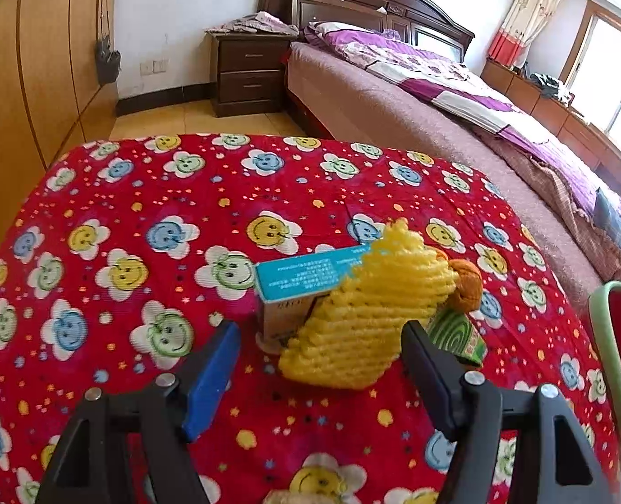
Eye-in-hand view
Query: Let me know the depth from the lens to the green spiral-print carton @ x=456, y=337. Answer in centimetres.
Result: It's roughly 15.2 cm from the lens.
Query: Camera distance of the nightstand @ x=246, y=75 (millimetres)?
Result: Estimated at 1293 mm.
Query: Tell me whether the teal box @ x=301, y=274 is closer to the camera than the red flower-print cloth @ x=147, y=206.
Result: Yep
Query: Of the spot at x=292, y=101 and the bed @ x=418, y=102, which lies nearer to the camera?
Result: The bed @ x=418, y=102, I think.
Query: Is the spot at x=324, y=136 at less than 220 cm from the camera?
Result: Yep
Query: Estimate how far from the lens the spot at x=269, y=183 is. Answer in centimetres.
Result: Maybe 22.5 cm.
